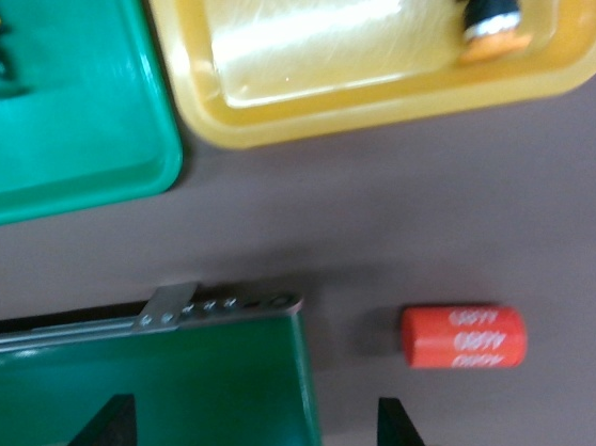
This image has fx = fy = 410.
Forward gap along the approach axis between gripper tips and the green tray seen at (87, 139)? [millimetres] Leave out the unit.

146

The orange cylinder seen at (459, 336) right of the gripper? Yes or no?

Yes.

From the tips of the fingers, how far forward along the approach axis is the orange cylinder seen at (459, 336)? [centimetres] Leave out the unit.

13.7

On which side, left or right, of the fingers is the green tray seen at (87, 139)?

left

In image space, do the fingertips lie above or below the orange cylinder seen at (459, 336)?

Below.

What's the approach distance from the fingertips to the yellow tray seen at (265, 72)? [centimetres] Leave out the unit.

13.2

